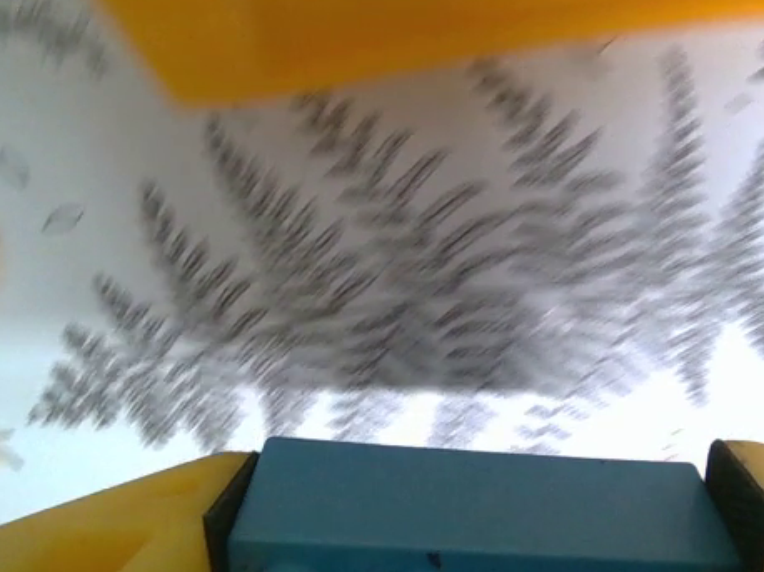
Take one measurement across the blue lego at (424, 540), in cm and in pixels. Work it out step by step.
Actual span ~ 5.8 cm
Edges: (229, 540), (729, 540)
Span in pixels = 729 - 229 = 500 px
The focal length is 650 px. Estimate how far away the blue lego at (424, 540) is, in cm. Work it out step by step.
Depth = focal length * actual span / span in pixels = 650 * 5.8 / 500 = 7.5 cm
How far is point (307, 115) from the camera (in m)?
0.123
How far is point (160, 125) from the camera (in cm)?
12.0
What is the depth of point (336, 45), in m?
0.088
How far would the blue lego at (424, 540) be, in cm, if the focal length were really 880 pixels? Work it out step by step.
Depth = focal length * actual span / span in pixels = 880 * 5.8 / 500 = 10.2 cm
